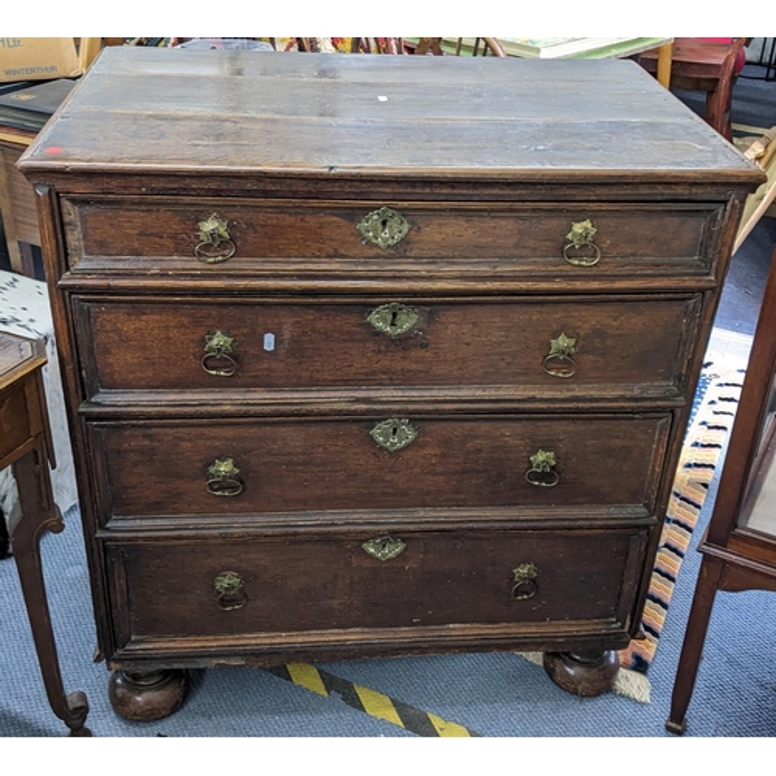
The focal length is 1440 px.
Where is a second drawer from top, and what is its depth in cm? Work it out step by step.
Location: (385, 346)
Endpoints: (83, 346), (688, 346)
Size in the image = 688 - 83 = 605 px
Physical size: about 82.4 cm
Depth = focal length * physical size / size in the image = 1440 * 82.4 / 605 = 196.1 cm
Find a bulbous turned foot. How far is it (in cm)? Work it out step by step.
Location: (146, 694)
Endpoints: (109, 697), (187, 691)
Size in the image = sqrt((187 - 109)^2 + (697 - 691)^2) = 78 px
Physical size: about 12.2 cm
Depth = focal length * physical size / size in the image = 1440 * 12.2 / 78 = 225.2 cm
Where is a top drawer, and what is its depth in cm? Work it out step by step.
Location: (388, 239)
Endpoints: (67, 235), (714, 239)
Size in the image = sqrt((714 - 67)^2 + (239 - 235)^2) = 647 px
Physical size: about 84.2 cm
Depth = focal length * physical size / size in the image = 1440 * 84.2 / 647 = 187.4 cm
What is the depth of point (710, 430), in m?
3.059
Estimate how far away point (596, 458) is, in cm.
209.4
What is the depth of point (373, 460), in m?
2.063
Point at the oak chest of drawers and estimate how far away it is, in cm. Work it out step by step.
Location: (374, 353)
Endpoints: (76, 433), (728, 253)
Size in the image = sqrt((728 - 76)^2 + (433 - 253)^2) = 676 px
Physical size: about 93.5 cm
Depth = focal length * physical size / size in the image = 1440 * 93.5 / 676 = 199.2 cm
